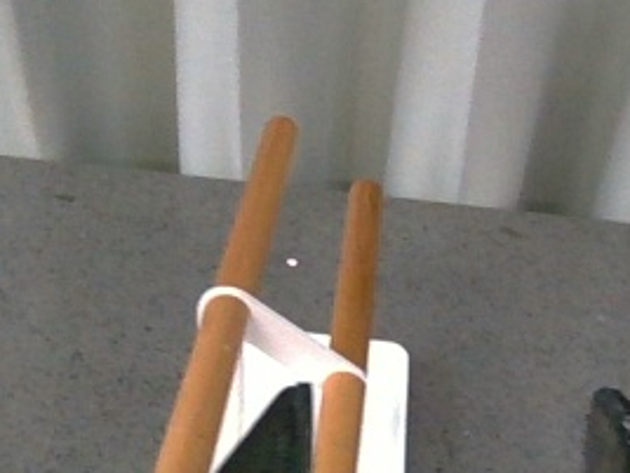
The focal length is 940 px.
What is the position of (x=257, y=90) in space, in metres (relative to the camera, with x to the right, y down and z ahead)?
(-0.035, -0.089, 0.578)

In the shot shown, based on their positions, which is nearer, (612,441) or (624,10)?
(612,441)

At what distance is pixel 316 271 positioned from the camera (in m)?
0.560

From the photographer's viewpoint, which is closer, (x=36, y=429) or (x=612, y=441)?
(x=612, y=441)

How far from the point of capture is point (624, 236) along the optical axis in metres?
0.608

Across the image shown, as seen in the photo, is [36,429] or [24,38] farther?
[24,38]

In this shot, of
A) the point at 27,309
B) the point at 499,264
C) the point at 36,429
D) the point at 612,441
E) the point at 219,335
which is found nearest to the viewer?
the point at 612,441

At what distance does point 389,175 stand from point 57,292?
0.229 m

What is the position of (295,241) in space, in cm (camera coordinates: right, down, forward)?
(-1.2, 0.3, 58.6)

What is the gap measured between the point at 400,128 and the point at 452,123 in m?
0.038

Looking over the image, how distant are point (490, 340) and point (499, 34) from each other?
0.174 meters

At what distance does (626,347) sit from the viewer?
0.514 meters

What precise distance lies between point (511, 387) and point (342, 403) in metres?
0.202

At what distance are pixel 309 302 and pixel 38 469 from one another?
176 mm

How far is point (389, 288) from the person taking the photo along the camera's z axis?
54.8 centimetres

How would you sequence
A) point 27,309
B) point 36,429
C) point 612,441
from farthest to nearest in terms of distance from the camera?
point 27,309
point 36,429
point 612,441

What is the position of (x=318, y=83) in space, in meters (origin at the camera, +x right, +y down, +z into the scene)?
(0.003, -0.097, 0.599)

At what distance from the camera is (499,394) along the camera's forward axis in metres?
0.478

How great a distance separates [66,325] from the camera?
504 mm

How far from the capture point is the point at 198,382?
0.267 meters

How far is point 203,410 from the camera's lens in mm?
258

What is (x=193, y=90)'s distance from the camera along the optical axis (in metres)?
0.588

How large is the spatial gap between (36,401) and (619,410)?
0.405 m
